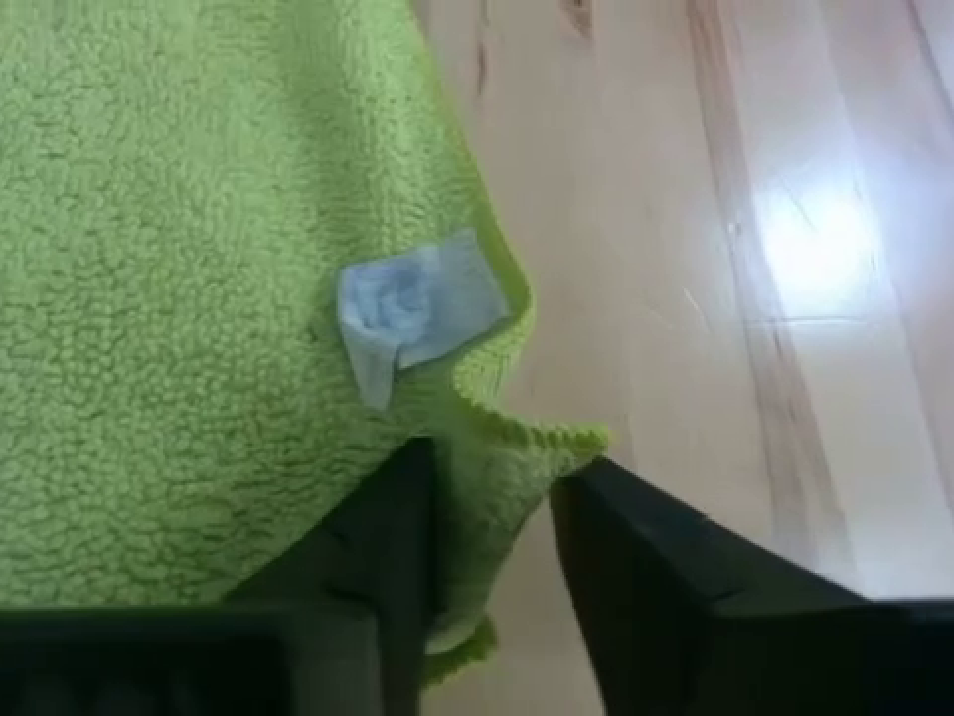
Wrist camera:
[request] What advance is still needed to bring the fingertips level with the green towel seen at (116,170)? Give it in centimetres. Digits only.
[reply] 3.4
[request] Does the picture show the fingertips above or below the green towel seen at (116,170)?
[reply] below
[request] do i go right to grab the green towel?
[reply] no
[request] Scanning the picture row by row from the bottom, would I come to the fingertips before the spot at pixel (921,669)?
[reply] no
